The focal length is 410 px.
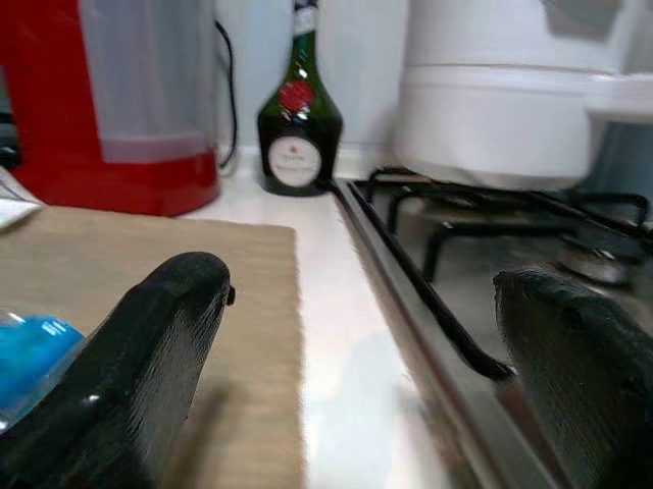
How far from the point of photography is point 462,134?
1.119ft

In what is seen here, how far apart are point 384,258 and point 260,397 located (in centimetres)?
14.2

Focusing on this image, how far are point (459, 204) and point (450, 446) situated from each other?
277mm

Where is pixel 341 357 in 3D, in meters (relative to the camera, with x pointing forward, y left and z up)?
(0.184, -0.006, -0.053)

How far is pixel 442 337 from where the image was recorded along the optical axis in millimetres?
180

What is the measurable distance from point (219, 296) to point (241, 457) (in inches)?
2.38

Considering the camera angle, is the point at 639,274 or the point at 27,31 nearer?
the point at 639,274

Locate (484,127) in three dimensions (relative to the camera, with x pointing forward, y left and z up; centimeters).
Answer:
(33.2, -12.7, 9.0)

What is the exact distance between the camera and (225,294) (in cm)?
10.0

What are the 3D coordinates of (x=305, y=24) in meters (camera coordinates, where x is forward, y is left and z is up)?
(0.427, 0.023, 0.224)

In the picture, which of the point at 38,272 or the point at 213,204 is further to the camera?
the point at 213,204

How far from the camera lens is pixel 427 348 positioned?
0.178 metres

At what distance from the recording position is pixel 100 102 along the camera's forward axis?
1.030 ft

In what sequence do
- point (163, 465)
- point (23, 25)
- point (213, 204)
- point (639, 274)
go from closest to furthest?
point (163, 465), point (639, 274), point (23, 25), point (213, 204)

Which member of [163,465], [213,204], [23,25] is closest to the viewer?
[163,465]

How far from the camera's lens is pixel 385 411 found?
0.504 feet

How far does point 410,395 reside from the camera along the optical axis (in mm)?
162

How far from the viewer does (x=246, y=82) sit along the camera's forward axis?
510 mm

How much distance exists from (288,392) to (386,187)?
342 millimetres

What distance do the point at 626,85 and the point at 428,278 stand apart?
0.228 metres

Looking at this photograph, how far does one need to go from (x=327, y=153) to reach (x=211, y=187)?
130 mm

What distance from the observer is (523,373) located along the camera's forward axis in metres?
0.090

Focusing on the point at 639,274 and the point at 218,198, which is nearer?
the point at 639,274
